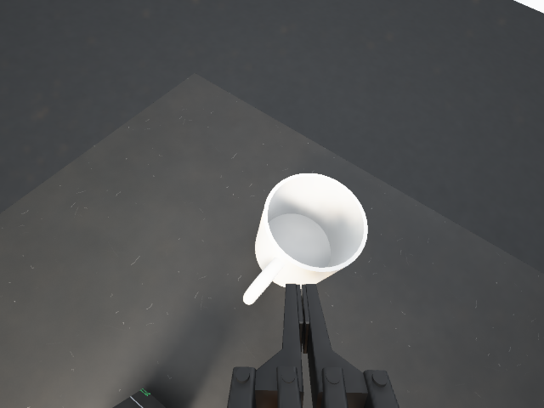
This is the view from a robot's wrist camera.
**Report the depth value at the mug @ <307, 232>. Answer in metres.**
Relative to the camera, the mug @ <307, 232> sits at a depth of 0.273 metres.

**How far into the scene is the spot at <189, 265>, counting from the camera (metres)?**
The distance from the camera to the spot at <189, 265> is 0.244 metres.

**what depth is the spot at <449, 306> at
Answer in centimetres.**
The camera is separated from the spot at <449, 306> by 26.2 centimetres.

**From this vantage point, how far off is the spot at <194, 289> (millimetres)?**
From the lens, the spot at <194, 289> is about 235 millimetres away.

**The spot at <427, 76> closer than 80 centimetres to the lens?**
no

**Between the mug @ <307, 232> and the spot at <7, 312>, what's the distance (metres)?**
The real-world distance between the mug @ <307, 232> and the spot at <7, 312> is approximately 0.272 metres.

